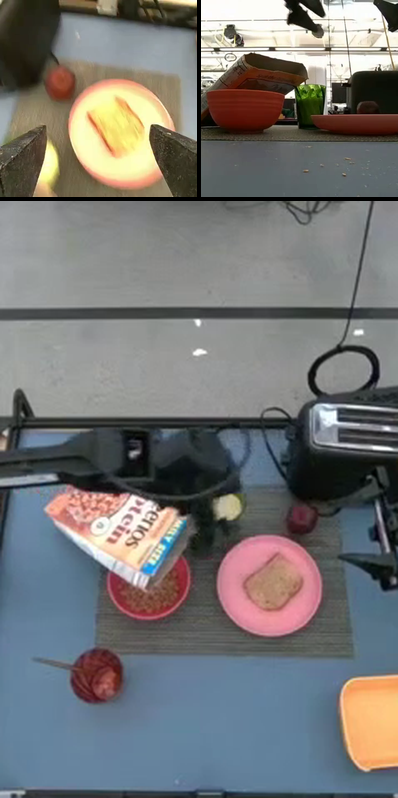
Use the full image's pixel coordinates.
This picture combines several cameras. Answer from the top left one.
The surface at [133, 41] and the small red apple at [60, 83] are nine inches apart.
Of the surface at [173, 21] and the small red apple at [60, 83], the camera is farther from the surface at [173, 21].
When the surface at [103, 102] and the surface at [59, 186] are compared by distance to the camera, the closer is the surface at [59, 186].
